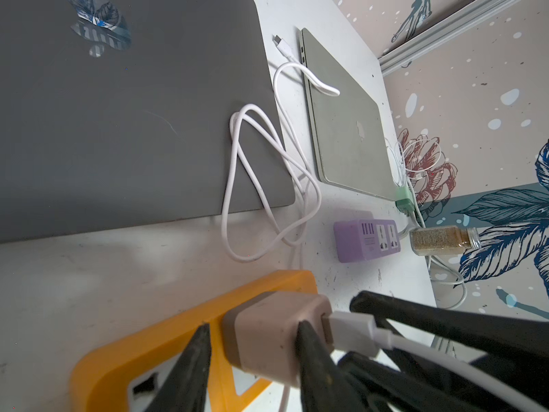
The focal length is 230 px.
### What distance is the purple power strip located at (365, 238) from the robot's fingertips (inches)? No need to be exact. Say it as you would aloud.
Nine inches.

